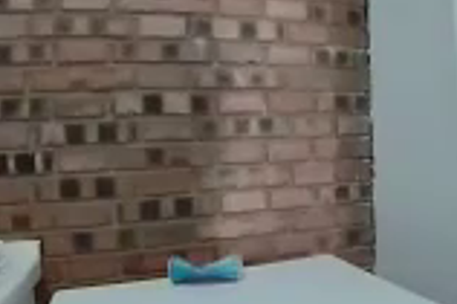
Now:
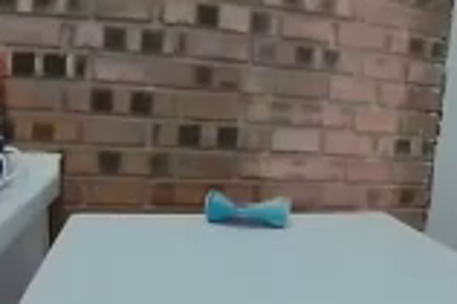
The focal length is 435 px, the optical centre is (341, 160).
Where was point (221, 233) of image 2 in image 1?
[187, 291]
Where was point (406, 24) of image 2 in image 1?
[329, 85]
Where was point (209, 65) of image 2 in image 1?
[160, 146]
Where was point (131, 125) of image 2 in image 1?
[98, 208]
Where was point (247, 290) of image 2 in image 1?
out of view
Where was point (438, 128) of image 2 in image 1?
[372, 172]
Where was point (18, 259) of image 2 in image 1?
out of view
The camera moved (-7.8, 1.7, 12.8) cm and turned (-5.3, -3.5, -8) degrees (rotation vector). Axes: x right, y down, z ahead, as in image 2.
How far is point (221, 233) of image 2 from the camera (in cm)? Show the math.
Match in image 1: (187, 291)
Lens distortion: too large to triangulate
Depth ≈ 66.0 cm
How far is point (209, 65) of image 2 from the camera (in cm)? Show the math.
Match in image 1: (160, 146)
Lens distortion: too large to triangulate
Depth ≈ 83.8 cm
